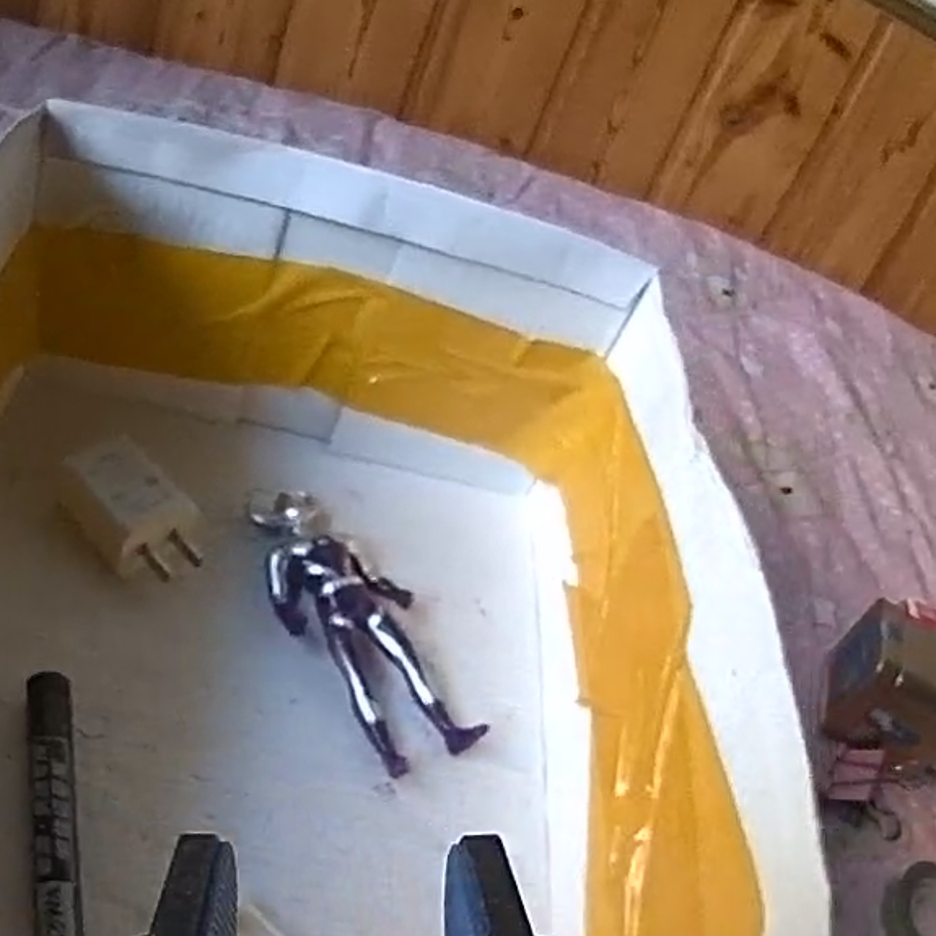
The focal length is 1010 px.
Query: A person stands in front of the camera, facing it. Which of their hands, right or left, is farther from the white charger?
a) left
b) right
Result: a
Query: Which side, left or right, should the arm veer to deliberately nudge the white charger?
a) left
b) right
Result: a
